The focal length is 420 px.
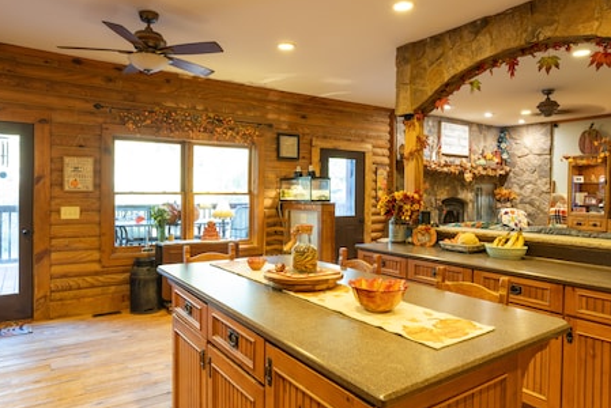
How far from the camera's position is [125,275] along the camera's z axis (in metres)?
4.85

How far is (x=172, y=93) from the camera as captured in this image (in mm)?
5075

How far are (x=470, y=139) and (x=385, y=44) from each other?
4.84 metres

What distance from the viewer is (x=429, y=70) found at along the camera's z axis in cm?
373

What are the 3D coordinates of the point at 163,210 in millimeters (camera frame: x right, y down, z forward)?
(-1653, 69, 4952)

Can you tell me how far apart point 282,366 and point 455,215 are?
7241 millimetres

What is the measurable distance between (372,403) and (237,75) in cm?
471

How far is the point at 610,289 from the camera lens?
2.21m

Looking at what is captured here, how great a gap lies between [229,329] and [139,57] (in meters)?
2.38

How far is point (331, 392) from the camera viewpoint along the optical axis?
120 centimetres

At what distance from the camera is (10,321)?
4.31 metres

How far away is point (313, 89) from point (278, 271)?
417 centimetres

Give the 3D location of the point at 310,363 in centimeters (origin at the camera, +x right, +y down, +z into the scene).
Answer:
(2, 47, 126)

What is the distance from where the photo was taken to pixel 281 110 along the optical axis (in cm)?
600

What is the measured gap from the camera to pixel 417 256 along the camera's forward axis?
10.8 ft

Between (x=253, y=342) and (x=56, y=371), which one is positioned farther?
(x=56, y=371)

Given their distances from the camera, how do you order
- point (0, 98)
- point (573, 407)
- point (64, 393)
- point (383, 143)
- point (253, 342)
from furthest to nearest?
point (383, 143) > point (0, 98) > point (64, 393) > point (573, 407) > point (253, 342)

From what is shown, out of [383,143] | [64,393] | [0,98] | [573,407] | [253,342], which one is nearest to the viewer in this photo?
[253,342]

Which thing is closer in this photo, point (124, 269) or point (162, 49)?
point (162, 49)

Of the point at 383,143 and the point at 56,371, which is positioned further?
the point at 383,143

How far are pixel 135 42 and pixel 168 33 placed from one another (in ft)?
2.38

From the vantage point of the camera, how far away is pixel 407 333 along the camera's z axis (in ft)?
4.71

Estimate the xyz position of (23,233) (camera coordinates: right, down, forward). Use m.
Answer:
(-2.87, 0.30, 4.33)
